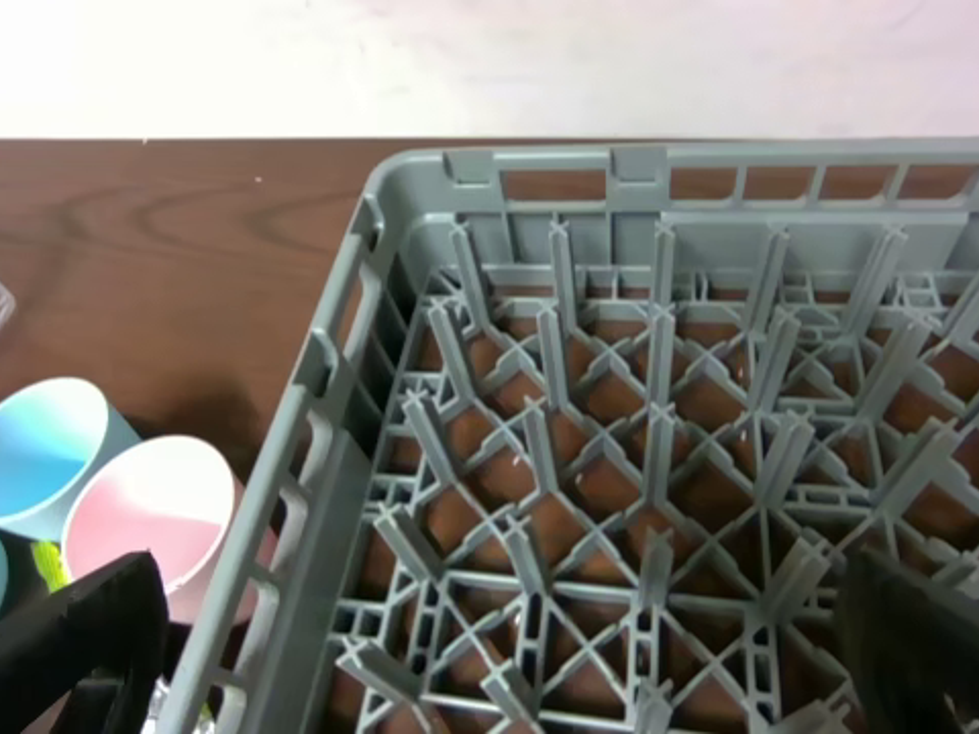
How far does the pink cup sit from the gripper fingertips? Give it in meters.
0.250m

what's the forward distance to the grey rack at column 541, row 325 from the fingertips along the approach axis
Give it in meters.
0.220m

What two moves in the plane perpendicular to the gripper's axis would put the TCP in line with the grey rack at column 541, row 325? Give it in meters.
0.017m right, then 0.042m down

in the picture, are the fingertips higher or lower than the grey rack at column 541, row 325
lower

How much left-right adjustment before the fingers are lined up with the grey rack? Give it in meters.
0.017m right

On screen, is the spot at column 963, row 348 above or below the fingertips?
above

